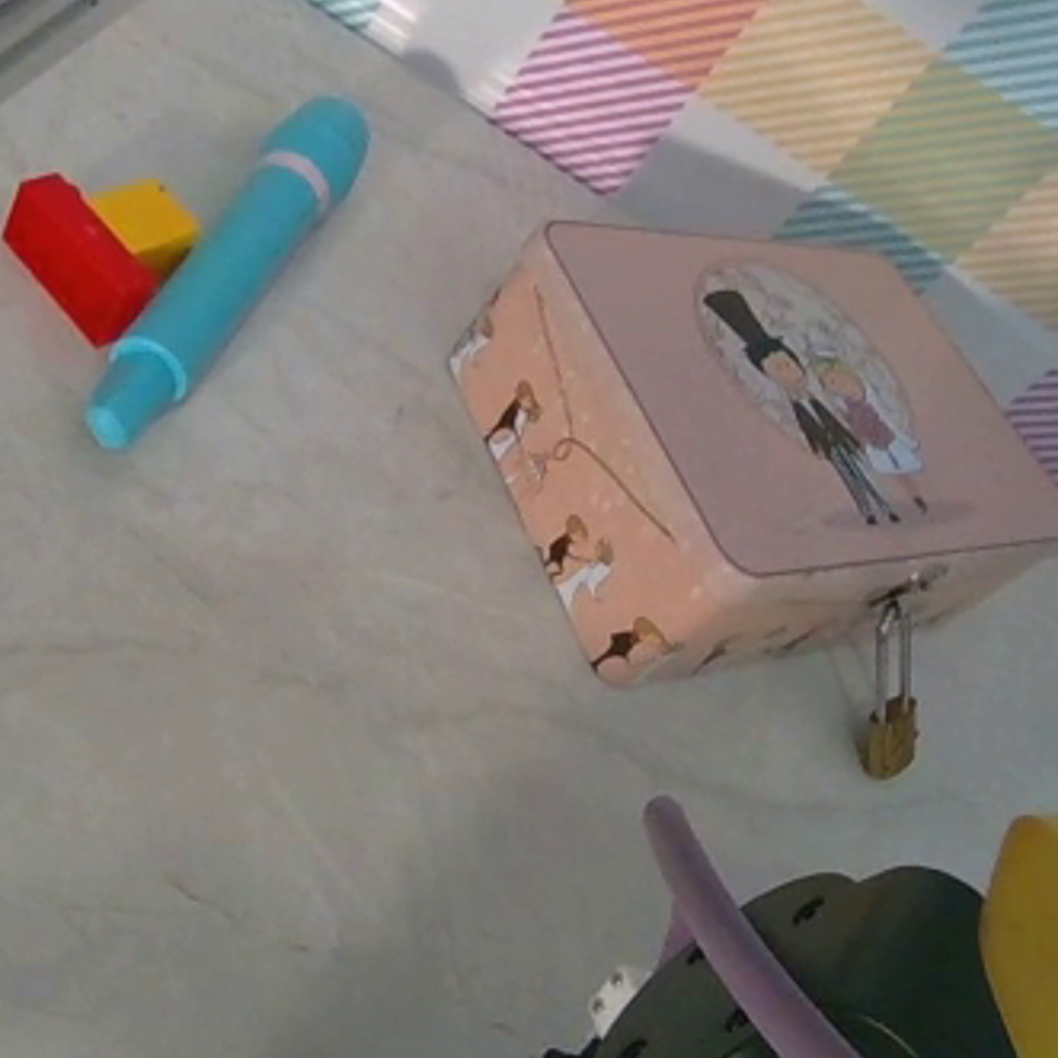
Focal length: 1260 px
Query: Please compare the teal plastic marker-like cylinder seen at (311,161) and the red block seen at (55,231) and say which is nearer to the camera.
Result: red block
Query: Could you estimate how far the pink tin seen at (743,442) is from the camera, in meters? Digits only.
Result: 0.488
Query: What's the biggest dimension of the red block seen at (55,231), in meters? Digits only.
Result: 0.068
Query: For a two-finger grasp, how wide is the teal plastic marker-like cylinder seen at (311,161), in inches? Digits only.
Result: 1.3
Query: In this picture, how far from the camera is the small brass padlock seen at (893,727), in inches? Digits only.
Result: 20.5
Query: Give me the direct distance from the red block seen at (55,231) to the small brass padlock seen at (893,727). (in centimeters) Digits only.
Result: 39.6
